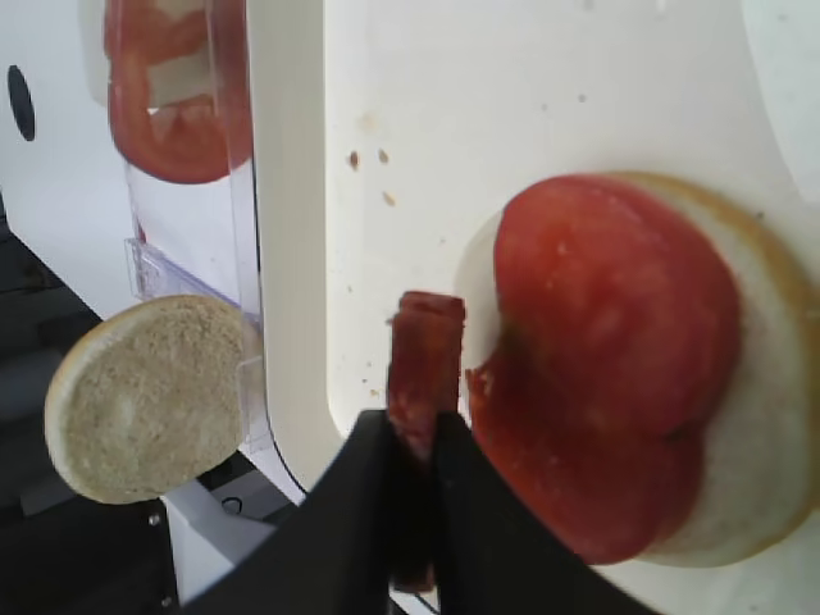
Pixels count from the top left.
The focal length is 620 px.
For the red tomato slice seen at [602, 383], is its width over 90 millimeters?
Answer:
nope
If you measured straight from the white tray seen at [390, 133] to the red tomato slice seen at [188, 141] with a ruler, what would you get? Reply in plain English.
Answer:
roughly 81 millimeters
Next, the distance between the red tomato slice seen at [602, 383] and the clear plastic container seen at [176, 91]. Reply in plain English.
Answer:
~174 millimeters
